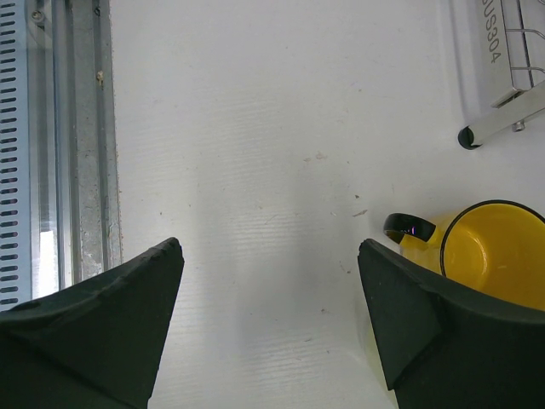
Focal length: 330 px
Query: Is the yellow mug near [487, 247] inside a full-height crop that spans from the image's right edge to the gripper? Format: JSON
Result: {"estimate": "yes"}
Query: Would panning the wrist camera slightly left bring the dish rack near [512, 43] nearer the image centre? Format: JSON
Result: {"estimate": "no"}
